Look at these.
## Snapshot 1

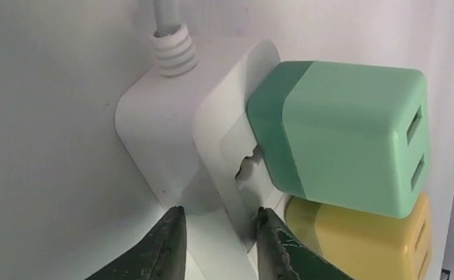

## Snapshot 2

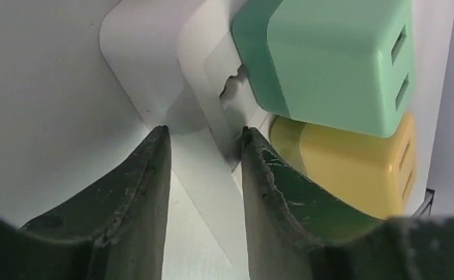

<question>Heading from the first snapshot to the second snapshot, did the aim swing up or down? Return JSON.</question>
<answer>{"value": "down"}</answer>
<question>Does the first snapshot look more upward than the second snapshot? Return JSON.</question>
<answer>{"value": "yes"}</answer>
